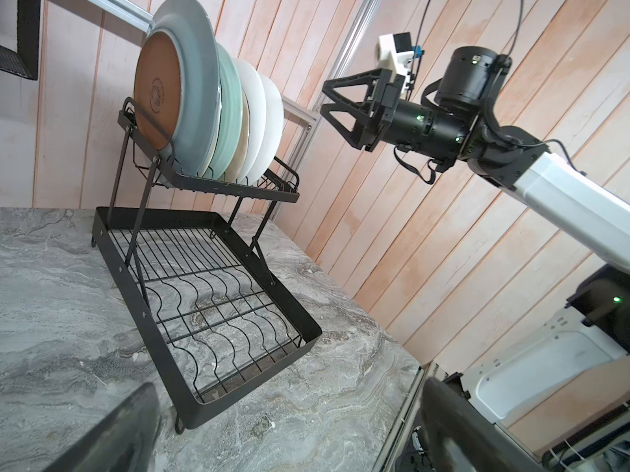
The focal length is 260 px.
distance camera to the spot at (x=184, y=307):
47.0 centimeters
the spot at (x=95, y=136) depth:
50.9 centimeters
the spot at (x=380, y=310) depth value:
88.1 centimeters
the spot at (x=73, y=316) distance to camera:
35.2 centimeters
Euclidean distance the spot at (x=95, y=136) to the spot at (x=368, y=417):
75.4 centimeters
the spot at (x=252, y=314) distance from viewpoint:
54.5 centimeters
